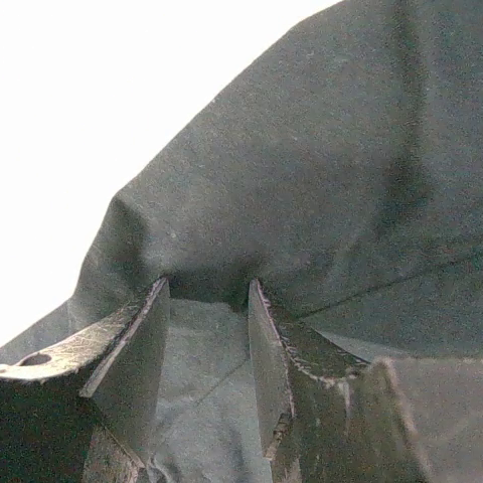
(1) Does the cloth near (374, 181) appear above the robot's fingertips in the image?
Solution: yes
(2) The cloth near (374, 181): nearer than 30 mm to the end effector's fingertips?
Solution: no
